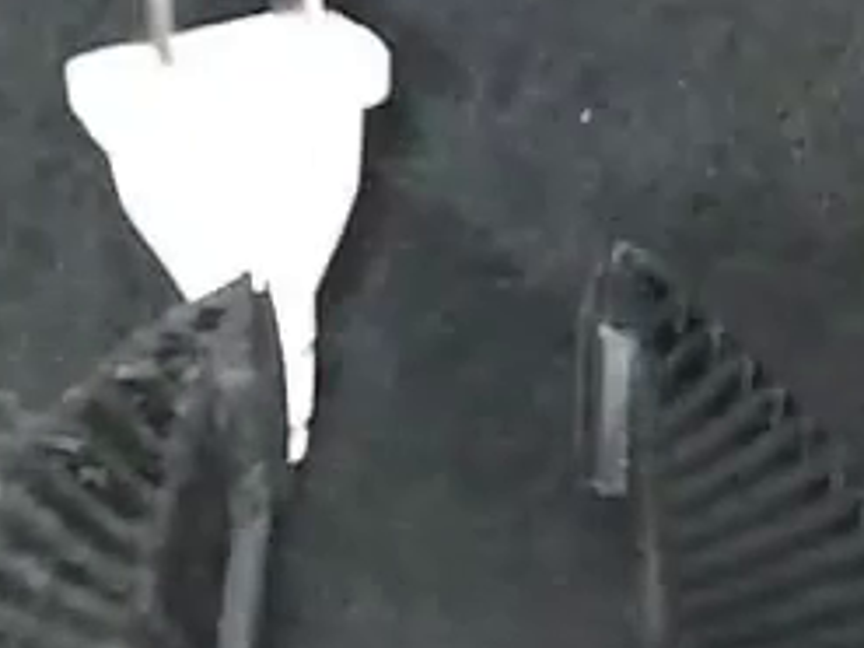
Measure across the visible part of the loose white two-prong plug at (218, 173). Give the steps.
Physical size ≈ 2.2 cm
Opposite edges: (123, 213), (366, 113)
Apparent size = sqrt((366 - 123)^2 + (213 - 113)^2) = 263 px
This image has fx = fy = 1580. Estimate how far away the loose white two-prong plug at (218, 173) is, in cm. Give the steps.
Depth = focal length * physical size / apparent size = 1580 * 2.2 / 263 = 13.2 cm
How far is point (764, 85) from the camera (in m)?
0.138
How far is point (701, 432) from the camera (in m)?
0.107
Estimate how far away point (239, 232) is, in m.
0.134
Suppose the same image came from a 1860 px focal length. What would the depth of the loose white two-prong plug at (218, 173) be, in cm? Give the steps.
Depth = focal length * physical size / apparent size = 1860 * 2.2 / 263 = 15.6 cm
